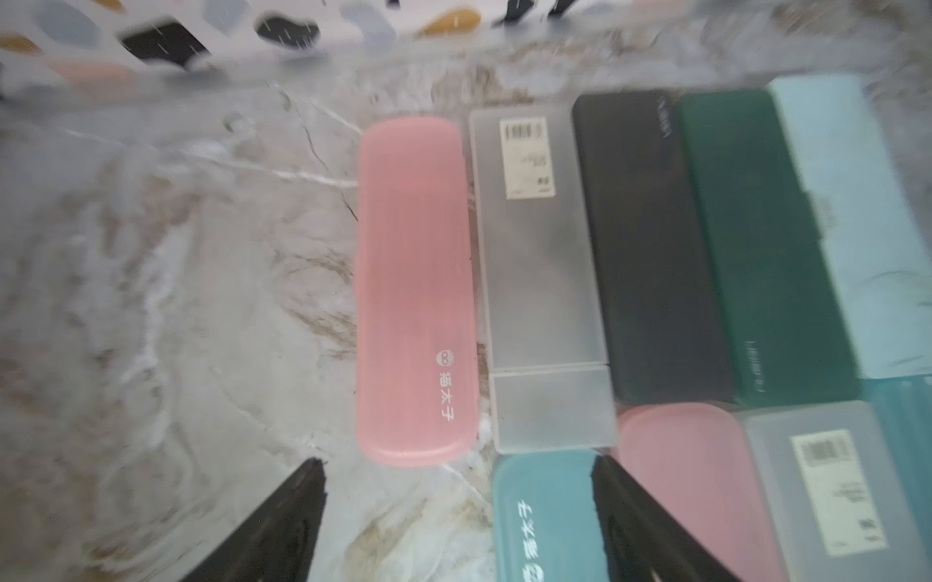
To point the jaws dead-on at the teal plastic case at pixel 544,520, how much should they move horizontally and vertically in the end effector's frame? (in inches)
right 1.8 / down 4.0

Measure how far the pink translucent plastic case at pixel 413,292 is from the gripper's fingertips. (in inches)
5.0

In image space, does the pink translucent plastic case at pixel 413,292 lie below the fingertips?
no

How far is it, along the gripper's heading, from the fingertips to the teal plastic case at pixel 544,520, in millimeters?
47

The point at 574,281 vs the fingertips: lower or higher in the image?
higher

